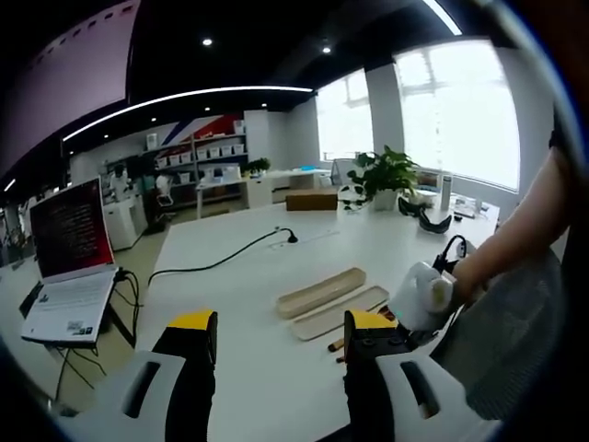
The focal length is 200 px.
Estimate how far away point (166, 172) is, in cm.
482.9
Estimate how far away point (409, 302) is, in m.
0.174
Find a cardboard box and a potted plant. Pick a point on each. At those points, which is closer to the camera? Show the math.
Cardboard box: at (309, 198), depth ≈ 111.5 cm
Potted plant: at (389, 174), depth ≈ 96.0 cm
Compare the depths: 96.0 < 111.5
Closer: potted plant
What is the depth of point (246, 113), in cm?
528.6
